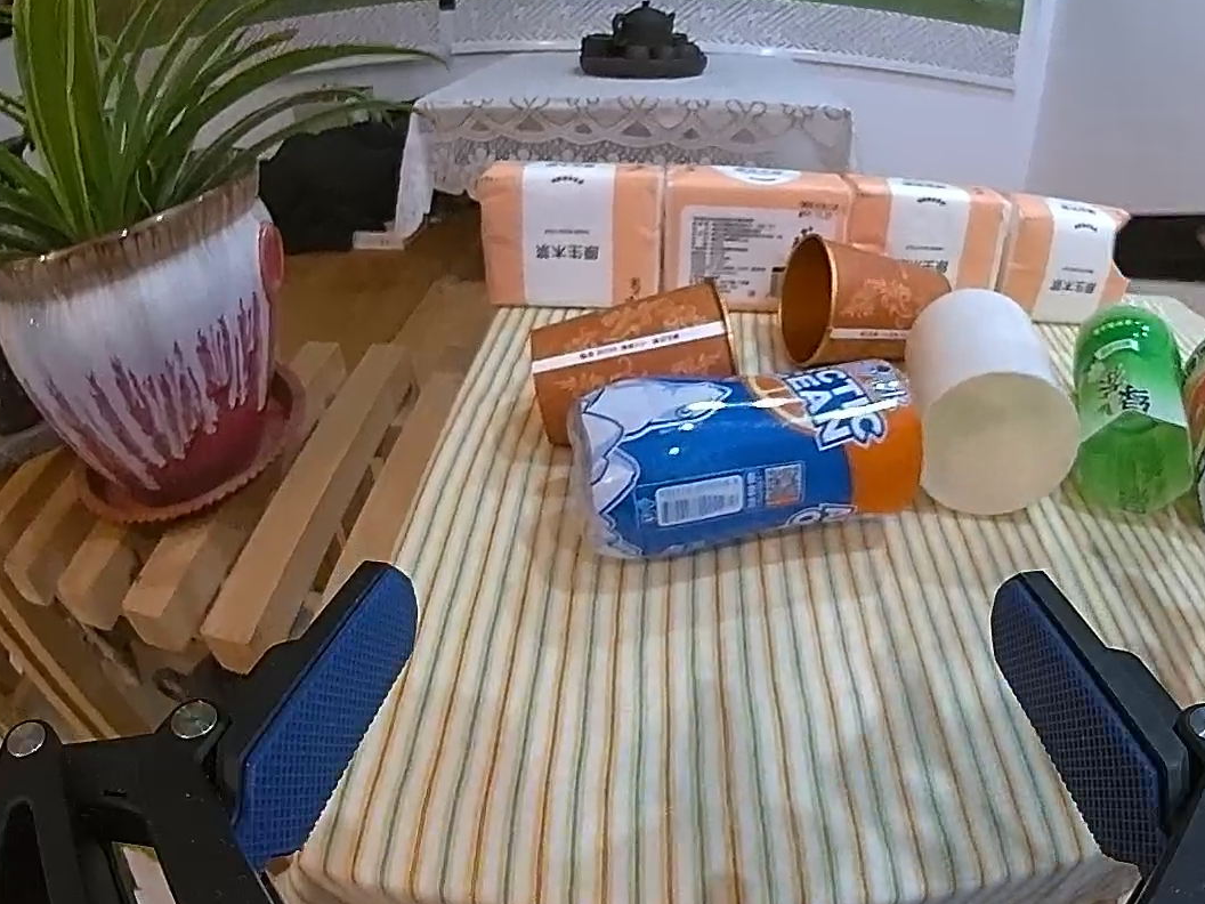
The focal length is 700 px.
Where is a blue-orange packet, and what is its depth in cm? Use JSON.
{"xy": [742, 457], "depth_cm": 24.0}
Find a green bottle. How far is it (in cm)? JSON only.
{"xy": [1129, 421], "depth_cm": 27.7}
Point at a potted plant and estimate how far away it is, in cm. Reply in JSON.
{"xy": [144, 360], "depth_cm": 22.1}
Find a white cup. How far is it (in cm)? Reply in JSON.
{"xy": [988, 413], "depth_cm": 27.1}
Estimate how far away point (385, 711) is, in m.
0.193
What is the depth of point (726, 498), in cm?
23.9
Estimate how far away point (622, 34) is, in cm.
122.9
